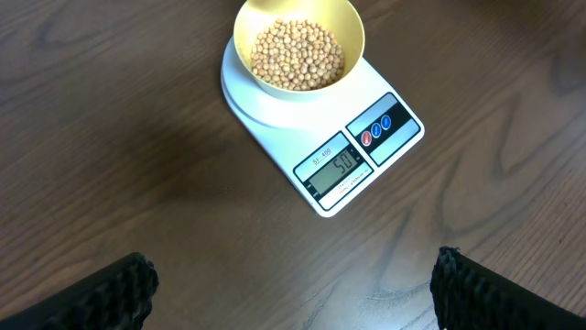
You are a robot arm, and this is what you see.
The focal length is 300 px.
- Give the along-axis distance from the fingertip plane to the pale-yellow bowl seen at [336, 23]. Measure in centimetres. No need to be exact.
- about 26 cm
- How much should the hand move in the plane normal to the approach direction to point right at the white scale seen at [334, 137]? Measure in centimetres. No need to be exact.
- right by 4 cm, then down by 4 cm
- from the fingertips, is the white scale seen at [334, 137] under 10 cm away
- nope
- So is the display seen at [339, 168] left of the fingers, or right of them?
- right
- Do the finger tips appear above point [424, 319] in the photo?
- yep
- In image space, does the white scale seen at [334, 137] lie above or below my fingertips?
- above
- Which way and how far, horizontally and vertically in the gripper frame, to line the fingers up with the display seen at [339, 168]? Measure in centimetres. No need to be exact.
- right by 5 cm, then down by 7 cm
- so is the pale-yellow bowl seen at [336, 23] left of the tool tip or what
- nope
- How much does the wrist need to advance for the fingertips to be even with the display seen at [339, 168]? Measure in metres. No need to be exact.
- about 0.20 m
